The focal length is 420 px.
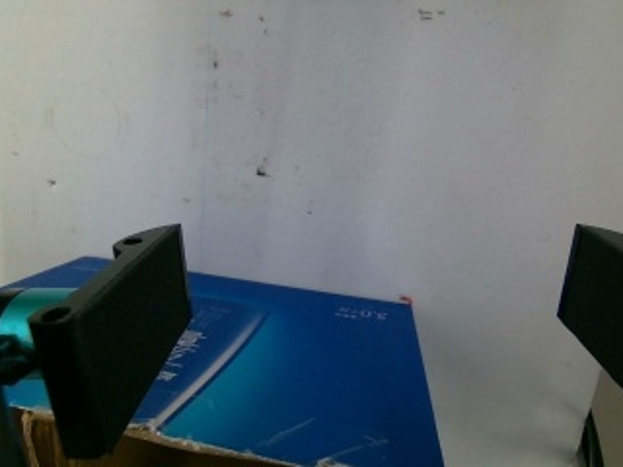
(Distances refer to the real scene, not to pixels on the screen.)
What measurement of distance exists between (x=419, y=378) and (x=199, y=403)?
10.2cm

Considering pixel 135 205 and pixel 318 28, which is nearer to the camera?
pixel 318 28

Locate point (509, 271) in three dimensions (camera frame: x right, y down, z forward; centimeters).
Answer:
(13.4, 2.6, 27.9)

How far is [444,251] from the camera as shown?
0.925 ft

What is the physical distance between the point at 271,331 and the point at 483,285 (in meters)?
0.150

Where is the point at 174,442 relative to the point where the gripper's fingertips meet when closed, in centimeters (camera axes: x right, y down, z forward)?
(-6.4, 6.5, 3.6)

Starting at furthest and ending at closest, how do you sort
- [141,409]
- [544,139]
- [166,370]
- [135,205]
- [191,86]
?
[135,205] > [191,86] > [544,139] > [166,370] > [141,409]

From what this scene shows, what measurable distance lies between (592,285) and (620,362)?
0.055 feet

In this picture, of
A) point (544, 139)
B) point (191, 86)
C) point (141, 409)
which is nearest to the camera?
point (141, 409)

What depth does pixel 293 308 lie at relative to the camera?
26.5 centimetres

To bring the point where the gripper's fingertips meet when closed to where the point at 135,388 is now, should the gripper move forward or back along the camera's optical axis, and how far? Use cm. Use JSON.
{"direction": "back", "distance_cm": 3.2}

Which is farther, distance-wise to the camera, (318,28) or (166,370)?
(318,28)

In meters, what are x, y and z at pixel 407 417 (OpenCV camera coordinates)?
(0.040, 0.076, 0.172)

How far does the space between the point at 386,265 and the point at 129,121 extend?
201mm

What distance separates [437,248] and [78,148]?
25.8 centimetres

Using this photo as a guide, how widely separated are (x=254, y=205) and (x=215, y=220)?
0.031 meters

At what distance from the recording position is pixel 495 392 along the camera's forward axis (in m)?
0.298

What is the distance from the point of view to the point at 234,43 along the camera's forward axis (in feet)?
0.896

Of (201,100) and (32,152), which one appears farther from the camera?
(32,152)

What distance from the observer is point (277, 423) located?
16.2cm

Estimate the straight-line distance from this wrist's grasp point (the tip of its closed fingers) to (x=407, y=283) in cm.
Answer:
18.7

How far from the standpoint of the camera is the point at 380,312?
274mm

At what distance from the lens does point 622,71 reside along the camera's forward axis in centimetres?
24.4

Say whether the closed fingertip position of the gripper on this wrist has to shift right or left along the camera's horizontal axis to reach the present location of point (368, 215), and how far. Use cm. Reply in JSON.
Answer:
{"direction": "right", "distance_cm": 2.3}

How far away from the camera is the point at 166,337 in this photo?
0.307 ft

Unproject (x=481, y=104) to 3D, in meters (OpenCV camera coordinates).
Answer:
(0.107, -0.081, 0.259)

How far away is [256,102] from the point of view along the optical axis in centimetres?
27.9
